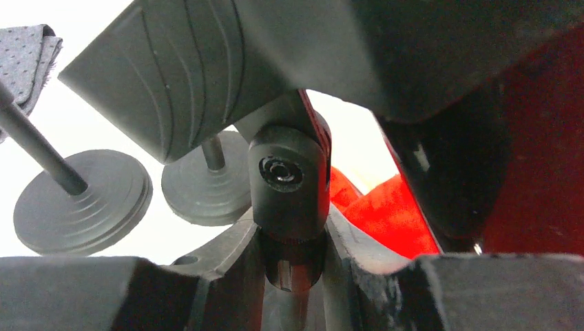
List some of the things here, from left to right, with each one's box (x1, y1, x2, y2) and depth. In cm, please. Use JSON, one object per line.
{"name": "gray dotted cloth", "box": [0, 25, 62, 116], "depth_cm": 39.6}
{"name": "red cloth", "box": [331, 168, 439, 259], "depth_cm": 22.2}

